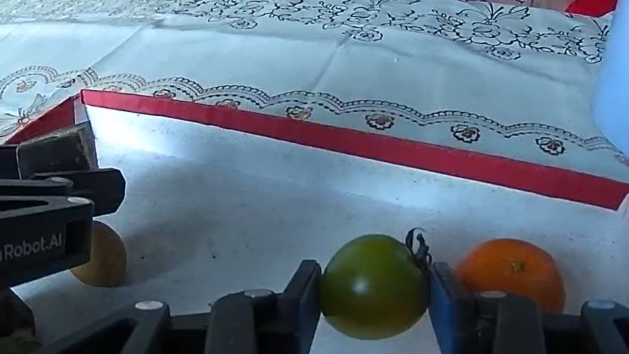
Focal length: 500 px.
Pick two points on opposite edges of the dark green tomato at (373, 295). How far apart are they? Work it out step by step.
Actual size ≈ 2.9 cm
Edge pixels: (372, 339), (376, 234)
Size in pixels = √((376 - 372)² + (339 - 234)²) = 105 px
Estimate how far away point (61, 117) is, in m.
0.255
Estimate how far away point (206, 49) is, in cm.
40.5
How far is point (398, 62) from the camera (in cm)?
38.7
